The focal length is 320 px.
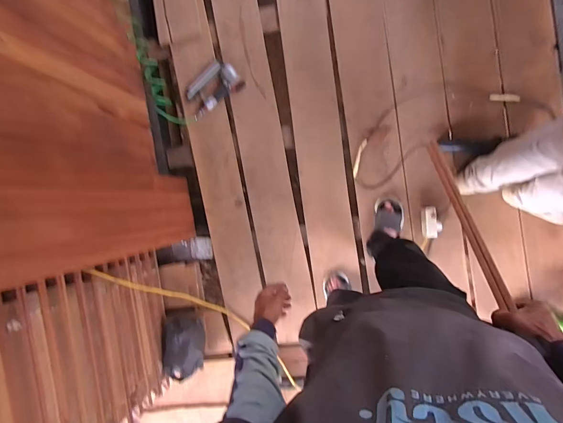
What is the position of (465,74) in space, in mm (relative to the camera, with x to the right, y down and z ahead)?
(703, -522, 1219)

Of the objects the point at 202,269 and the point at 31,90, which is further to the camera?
the point at 202,269

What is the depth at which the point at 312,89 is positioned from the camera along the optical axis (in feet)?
4.162

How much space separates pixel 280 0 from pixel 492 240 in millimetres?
1249

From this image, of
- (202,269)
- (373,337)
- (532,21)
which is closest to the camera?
(373,337)

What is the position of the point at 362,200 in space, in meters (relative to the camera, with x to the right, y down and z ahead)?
(0.322, -0.042, 1.257)

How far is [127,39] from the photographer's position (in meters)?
1.196

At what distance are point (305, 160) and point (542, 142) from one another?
740 mm

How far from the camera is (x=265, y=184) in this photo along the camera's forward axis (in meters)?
1.317

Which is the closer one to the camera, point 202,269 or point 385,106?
point 385,106

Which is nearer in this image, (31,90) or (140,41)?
(31,90)

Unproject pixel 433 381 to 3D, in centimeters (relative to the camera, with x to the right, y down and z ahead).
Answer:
(11.8, 13.2, 24.8)

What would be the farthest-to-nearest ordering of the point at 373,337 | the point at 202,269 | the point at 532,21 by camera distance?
the point at 202,269 → the point at 532,21 → the point at 373,337

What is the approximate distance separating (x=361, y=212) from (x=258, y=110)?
59.0cm

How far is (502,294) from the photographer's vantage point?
1.711 ft

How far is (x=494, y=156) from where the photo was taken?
99.2 cm

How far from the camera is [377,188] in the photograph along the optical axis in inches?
48.85

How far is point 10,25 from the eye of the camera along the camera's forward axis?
0.790m

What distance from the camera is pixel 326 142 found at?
1.262 metres

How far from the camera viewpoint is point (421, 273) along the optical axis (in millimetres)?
703

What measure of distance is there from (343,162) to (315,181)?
0.131 metres

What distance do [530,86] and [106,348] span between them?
1741 mm

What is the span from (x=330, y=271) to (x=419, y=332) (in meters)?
0.976
